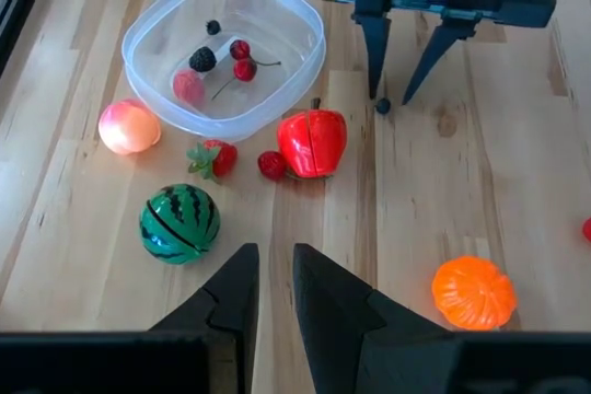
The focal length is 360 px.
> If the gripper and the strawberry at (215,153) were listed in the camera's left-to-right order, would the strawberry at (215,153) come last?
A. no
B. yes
A
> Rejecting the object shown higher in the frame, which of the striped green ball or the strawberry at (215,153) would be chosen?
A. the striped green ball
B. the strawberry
A
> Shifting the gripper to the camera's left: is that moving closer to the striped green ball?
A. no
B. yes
B
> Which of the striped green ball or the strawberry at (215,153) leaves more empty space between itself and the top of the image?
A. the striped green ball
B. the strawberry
A
